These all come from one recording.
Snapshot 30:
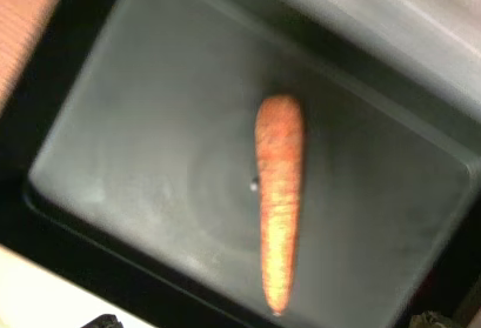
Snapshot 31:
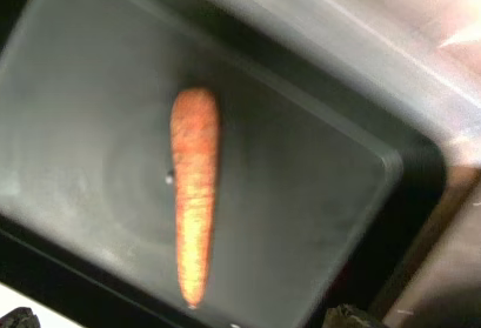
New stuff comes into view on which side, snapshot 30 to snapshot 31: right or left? right
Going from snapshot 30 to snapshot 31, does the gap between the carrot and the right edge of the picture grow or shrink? grow
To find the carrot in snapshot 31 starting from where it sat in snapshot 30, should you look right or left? left
